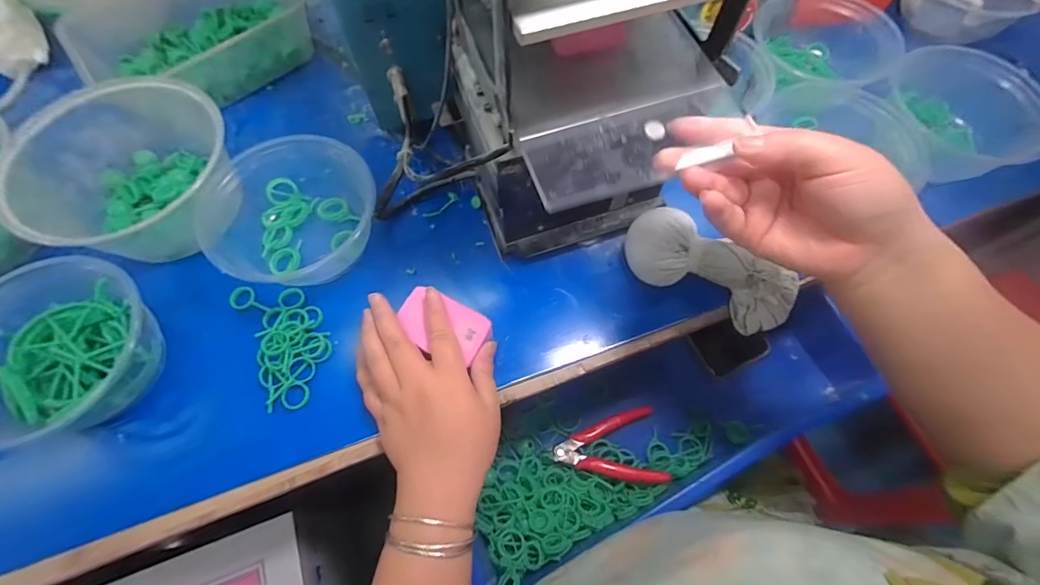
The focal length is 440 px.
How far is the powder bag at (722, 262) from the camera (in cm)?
36.1
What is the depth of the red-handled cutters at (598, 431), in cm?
44.8
